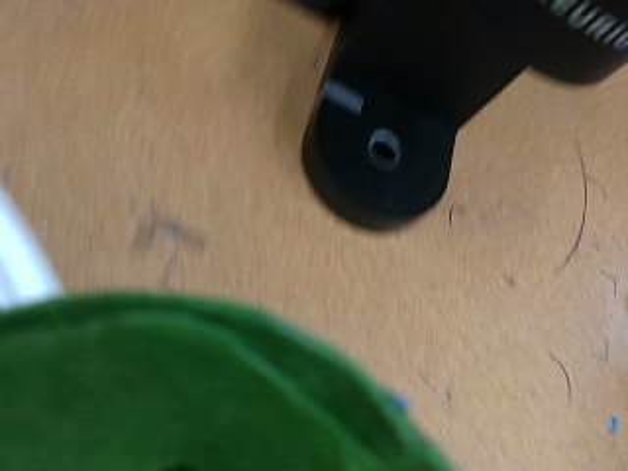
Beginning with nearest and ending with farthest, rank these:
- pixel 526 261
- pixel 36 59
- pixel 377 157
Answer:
pixel 36 59 → pixel 377 157 → pixel 526 261

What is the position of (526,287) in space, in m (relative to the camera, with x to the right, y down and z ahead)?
(0.172, 0.044, 0.511)

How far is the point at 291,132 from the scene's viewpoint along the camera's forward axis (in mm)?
472

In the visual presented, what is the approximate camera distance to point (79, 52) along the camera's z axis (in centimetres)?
42.3

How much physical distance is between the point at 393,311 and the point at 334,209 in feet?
0.29

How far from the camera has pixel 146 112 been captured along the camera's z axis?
427mm

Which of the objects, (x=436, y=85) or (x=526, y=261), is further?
(x=526, y=261)

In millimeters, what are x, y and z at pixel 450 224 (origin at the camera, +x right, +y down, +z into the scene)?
(106, -9, 503)

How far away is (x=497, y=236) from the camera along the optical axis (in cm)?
51.9

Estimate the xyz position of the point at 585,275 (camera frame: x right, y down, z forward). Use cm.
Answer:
(23.5, 3.7, 54.3)

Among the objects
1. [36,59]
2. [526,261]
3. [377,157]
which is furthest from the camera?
[526,261]

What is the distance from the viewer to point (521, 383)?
47.0cm

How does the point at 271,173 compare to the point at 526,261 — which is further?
the point at 526,261

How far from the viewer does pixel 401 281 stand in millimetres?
462

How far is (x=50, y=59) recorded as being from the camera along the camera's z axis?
41.2 centimetres

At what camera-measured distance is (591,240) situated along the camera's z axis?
0.56 meters

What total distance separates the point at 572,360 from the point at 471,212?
0.478 feet

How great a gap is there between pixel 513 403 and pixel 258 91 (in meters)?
0.31

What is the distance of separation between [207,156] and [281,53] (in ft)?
0.40

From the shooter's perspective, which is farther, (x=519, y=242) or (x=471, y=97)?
(x=519, y=242)

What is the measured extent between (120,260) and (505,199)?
0.34 meters

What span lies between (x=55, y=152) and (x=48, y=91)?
0.04m

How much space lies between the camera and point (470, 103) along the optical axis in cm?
47.3
